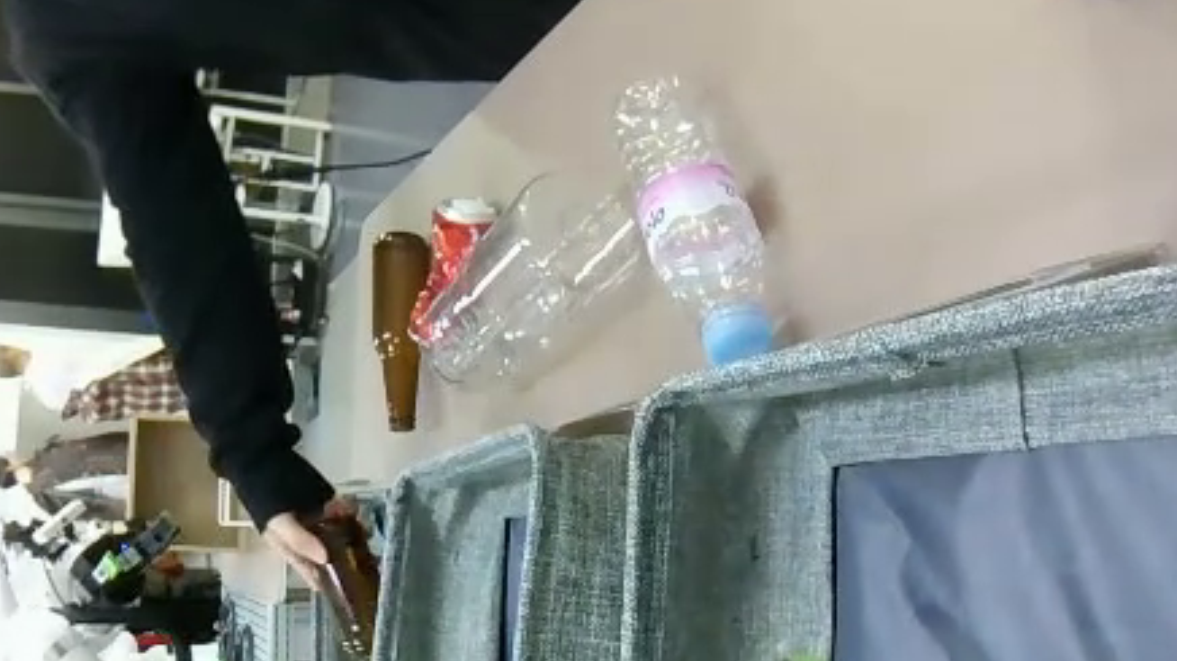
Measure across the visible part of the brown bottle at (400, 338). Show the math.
Real span ≈ 19.3 cm
Edges: (400, 233), (400, 430)
Apparent span = 430 − 233 = 197 px
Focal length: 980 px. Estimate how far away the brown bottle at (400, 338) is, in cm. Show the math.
Distance = focal length × real span ÷ apparent span = 980 × 19.3 ÷ 197 = 96.0 cm
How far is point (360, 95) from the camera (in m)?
4.85
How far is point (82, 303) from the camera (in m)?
5.44
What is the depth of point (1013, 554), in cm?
30.6
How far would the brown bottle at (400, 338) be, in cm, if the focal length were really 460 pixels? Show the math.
Distance = focal length × real span ÷ apparent span = 460 × 19.3 ÷ 197 = 45.1 cm
